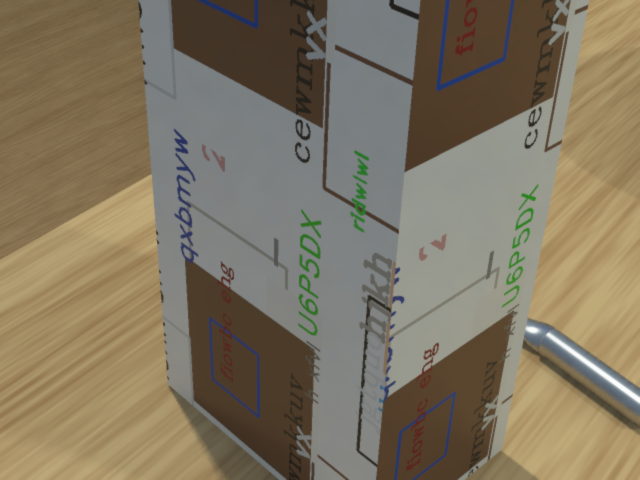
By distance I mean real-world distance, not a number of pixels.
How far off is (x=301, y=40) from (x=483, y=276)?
3.22 inches

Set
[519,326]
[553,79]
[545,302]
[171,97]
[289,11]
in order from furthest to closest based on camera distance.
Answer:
[545,302], [519,326], [171,97], [553,79], [289,11]

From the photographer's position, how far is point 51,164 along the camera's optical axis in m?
1.937

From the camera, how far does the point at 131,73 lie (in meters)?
2.263

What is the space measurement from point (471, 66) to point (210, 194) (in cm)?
9.2

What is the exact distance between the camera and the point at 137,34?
2434mm

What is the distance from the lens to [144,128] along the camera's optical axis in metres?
2.062

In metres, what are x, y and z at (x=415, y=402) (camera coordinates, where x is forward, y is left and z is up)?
(0.270, -0.025, -0.043)

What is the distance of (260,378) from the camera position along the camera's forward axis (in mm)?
299

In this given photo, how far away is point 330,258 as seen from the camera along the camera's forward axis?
25.0 cm

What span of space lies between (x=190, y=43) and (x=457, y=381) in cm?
11.7

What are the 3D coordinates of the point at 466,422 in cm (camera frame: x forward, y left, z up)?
(29.9, -4.3, -5.4)

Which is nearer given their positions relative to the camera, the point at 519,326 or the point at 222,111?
the point at 222,111

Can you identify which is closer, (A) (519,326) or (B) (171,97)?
(B) (171,97)

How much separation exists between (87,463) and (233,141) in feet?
0.405

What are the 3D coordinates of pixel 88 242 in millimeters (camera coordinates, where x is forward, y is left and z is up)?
(416, 95, -1)

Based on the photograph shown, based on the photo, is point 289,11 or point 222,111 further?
point 222,111

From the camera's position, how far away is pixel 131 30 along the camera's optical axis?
245.2cm

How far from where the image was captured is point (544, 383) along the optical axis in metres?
0.356

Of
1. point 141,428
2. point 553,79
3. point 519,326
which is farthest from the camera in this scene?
point 141,428

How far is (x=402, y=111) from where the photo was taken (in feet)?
0.691

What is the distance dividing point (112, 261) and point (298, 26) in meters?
0.206
